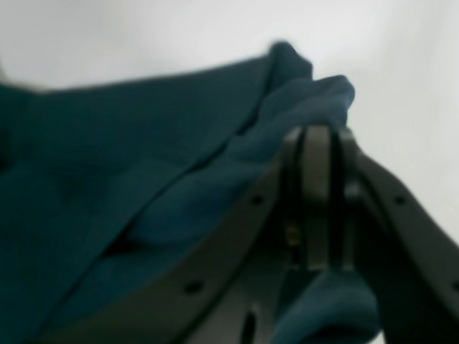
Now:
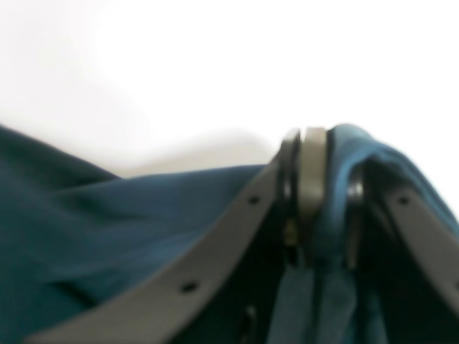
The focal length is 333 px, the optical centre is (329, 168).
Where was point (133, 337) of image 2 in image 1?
on the gripper
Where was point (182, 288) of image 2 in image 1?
on the gripper
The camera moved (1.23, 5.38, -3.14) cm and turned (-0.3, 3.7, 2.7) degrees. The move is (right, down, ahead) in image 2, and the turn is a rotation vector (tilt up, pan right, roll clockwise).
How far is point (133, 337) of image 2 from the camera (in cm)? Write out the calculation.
Match in image 1: it moves with the camera, so can't triangulate
Depth ≈ 4.7 cm
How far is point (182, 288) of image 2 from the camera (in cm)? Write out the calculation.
Match in image 1: it moves with the camera, so can't triangulate
Depth ≈ 5.8 cm
